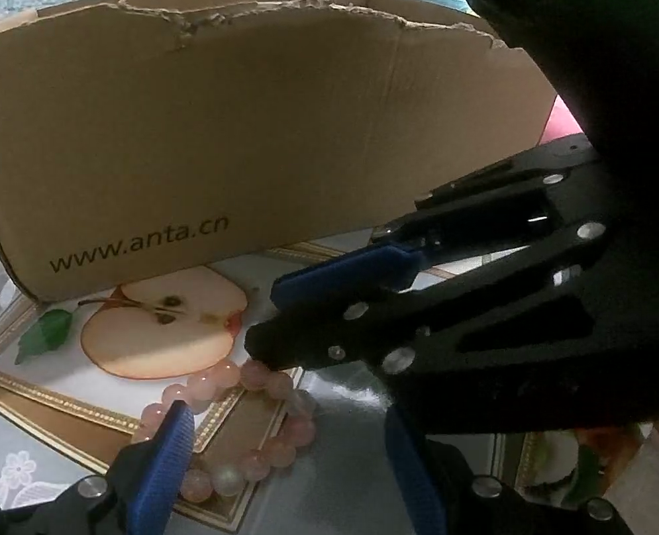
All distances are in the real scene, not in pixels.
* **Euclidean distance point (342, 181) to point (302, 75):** 0.057m
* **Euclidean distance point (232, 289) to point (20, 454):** 0.109m
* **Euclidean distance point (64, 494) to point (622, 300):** 0.115m
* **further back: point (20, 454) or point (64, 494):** point (20, 454)
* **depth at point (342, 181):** 0.183m
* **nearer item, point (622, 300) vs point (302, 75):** point (622, 300)
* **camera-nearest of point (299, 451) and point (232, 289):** point (299, 451)
